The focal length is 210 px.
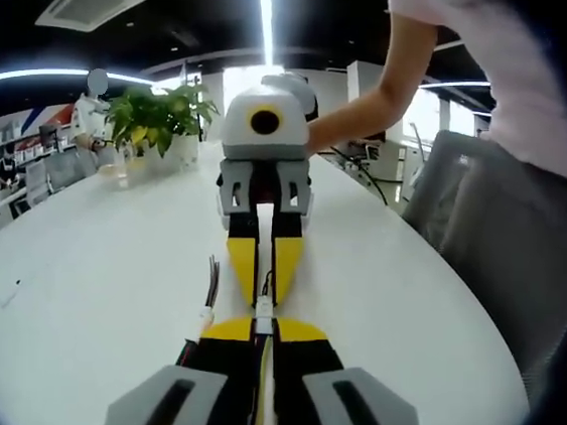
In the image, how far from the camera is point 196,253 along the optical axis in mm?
224

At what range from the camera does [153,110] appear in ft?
1.569

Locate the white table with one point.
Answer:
[79, 271]

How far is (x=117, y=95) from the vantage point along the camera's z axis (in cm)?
365.7

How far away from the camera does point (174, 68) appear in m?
4.152

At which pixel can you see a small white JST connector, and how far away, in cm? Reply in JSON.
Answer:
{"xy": [264, 315], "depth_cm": 11.8}

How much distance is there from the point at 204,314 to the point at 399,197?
3370mm

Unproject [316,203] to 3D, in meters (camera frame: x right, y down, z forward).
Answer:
(0.057, -0.015, 0.360)

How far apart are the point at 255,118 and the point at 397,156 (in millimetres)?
4086

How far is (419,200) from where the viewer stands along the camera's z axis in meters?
0.294

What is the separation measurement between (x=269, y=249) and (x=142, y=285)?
14.4 cm

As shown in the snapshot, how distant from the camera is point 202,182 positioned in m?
0.488

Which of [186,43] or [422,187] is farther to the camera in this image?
[186,43]

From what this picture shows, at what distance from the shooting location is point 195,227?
0.923 ft

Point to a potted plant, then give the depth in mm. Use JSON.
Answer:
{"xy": [154, 120], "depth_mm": 486}

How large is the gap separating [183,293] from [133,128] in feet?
1.778

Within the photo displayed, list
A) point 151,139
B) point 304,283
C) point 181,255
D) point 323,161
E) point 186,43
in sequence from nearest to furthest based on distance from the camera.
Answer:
point 304,283 → point 181,255 → point 151,139 → point 323,161 → point 186,43

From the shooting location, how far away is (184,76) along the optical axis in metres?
1.648

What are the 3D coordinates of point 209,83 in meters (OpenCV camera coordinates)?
(-1.864, -3.432, 4.600)

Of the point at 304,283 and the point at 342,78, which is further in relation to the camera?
the point at 342,78
